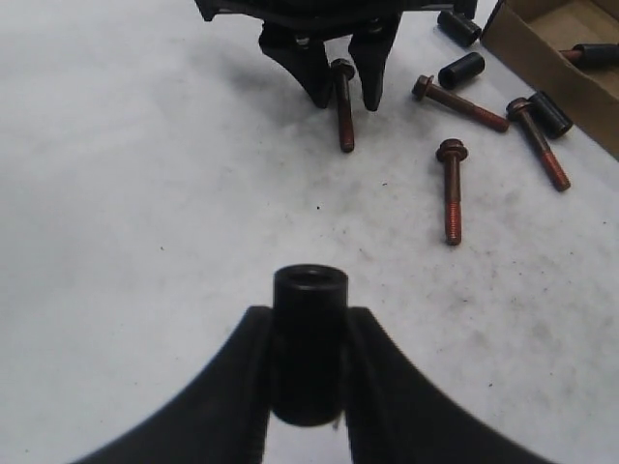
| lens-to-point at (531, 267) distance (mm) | 298 |
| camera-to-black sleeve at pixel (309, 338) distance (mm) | 105 |
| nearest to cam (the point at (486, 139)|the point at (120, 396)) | point at (120, 396) |
